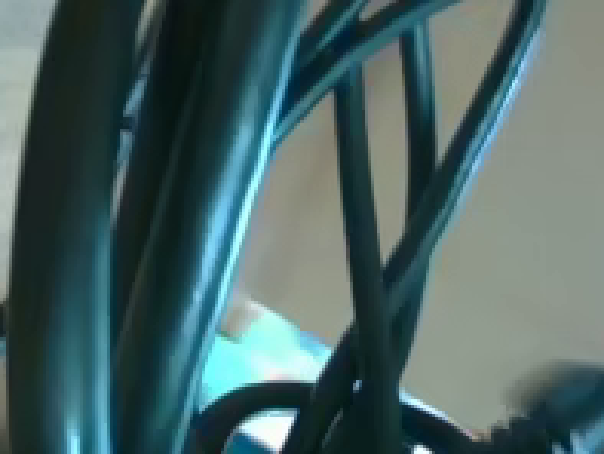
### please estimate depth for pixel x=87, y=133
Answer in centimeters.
6.5 centimeters

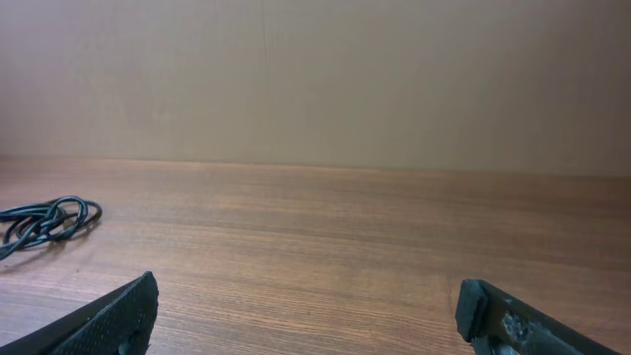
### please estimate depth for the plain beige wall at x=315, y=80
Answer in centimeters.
58.8 centimeters

